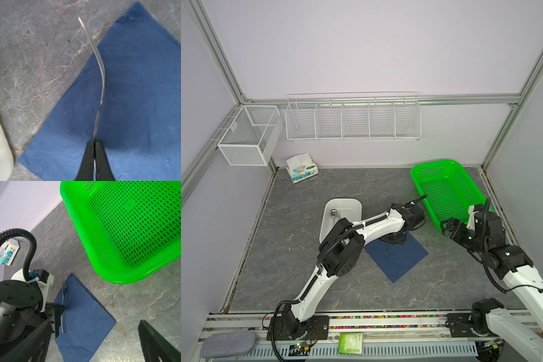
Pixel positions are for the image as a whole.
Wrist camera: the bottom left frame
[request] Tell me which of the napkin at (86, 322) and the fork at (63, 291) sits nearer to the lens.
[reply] the napkin
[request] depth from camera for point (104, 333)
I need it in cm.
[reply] 25.6 cm
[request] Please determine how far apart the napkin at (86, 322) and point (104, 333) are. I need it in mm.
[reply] 58 mm
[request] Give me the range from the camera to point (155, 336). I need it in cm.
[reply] 7.0 cm
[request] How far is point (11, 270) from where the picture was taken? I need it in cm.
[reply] 66.3 cm
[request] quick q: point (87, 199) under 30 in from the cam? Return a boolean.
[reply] true
